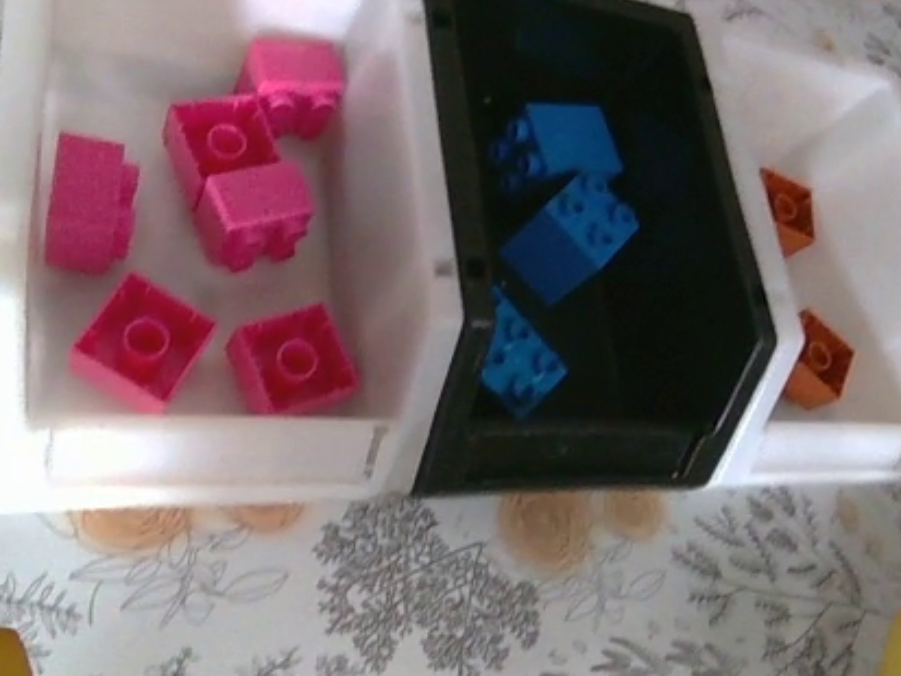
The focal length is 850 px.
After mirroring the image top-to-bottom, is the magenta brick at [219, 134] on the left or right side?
left
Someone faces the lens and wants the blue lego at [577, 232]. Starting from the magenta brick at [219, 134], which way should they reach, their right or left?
left
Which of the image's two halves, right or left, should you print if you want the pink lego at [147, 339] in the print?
left
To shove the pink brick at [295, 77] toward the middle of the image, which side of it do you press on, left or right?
left
